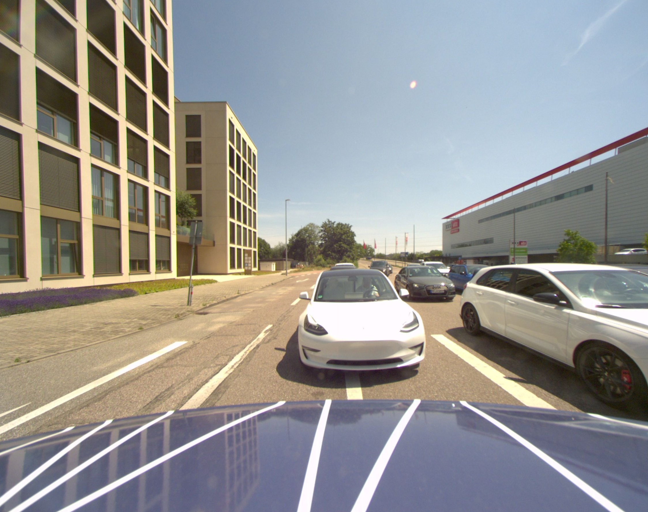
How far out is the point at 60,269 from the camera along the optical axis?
549 inches

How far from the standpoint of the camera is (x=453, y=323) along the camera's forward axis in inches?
268

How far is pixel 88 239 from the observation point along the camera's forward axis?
15.3 metres

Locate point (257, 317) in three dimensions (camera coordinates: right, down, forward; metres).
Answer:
(-2.24, 2.08, 8.81)

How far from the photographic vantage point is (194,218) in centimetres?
3424

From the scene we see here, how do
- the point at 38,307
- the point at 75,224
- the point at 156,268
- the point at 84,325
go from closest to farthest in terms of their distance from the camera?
the point at 84,325 → the point at 38,307 → the point at 75,224 → the point at 156,268

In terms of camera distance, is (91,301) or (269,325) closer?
(269,325)

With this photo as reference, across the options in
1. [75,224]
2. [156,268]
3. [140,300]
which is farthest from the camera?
[156,268]

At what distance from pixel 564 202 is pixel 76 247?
105336 mm

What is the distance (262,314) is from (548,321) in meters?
8.00

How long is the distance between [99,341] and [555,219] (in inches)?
4178

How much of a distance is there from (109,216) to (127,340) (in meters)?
14.7

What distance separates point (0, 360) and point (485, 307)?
30.5 feet

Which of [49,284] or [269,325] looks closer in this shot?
[269,325]

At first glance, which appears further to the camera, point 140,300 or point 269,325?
point 140,300

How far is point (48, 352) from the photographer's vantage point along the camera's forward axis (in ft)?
18.5

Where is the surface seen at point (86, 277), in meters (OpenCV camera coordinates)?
(-13.42, 1.26, 15.10)

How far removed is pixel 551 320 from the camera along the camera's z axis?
10.7ft

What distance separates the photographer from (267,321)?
8.07m

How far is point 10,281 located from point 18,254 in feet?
4.05

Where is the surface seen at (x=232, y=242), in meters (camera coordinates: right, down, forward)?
(-12.89, -1.82, 37.35)

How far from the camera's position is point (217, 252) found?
35.5 m

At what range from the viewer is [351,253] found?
77050mm
